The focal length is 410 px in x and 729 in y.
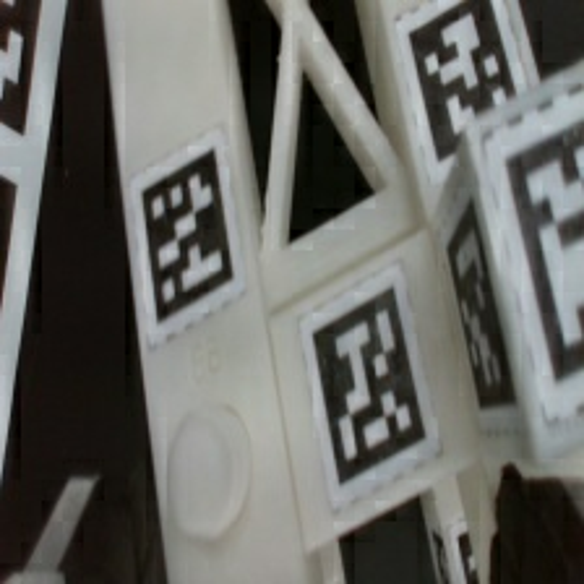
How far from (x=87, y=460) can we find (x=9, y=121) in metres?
0.094

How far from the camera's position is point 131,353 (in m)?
0.193

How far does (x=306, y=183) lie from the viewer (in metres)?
0.185

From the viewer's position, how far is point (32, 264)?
0.190 m

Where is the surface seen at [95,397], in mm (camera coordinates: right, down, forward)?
(-95, 29, 195)

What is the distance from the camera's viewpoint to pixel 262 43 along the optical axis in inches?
7.07

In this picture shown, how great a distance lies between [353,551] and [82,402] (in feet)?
0.437

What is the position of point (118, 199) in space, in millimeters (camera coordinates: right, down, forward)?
(-80, -22, 187)

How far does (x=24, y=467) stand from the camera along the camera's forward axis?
0.646ft

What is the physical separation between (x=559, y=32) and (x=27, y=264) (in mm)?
243

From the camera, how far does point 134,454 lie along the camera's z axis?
0.197m

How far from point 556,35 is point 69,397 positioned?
9.35 inches

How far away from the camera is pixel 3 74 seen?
0.600 ft

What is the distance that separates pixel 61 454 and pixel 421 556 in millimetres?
172

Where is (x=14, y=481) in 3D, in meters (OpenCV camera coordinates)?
(-0.135, 0.052, 0.197)

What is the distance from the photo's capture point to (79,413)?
0.195 meters

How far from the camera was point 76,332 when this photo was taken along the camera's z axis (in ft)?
0.630
